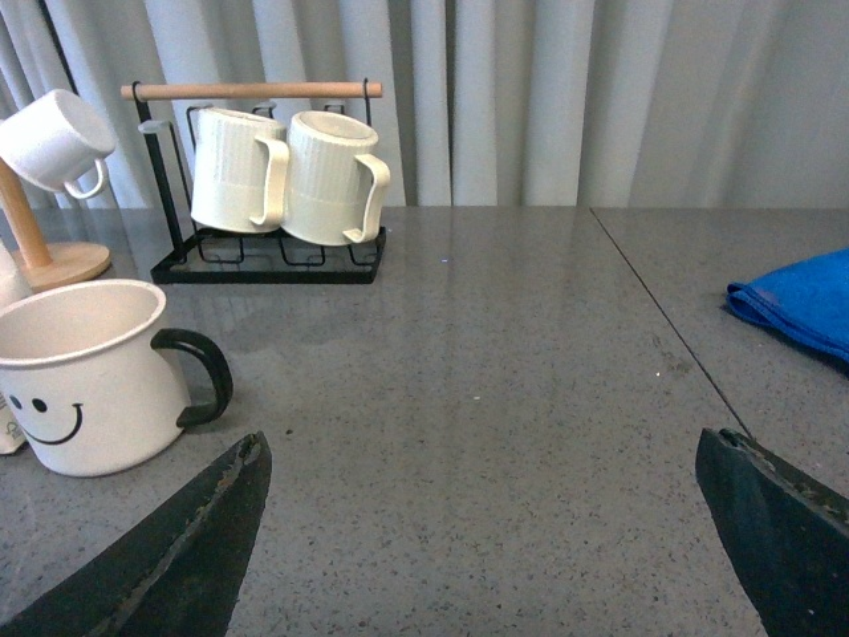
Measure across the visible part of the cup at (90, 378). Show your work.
Physical size ≈ 11.9 cm
Opposite edges: (69, 287), (113, 472)
Size in pixels = sqrt((113 - 69)^2 + (472 - 287)^2) = 190 px
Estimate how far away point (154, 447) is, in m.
0.312
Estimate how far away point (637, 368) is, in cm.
39.6
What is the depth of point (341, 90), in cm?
49.4
